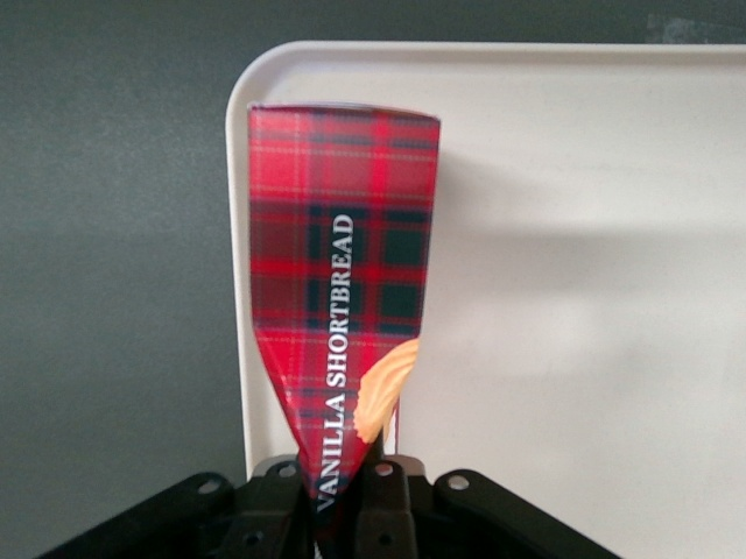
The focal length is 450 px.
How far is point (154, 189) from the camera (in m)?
0.201
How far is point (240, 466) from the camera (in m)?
0.229
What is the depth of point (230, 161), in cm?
19.2
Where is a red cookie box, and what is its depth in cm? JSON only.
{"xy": [345, 316], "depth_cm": 10.5}
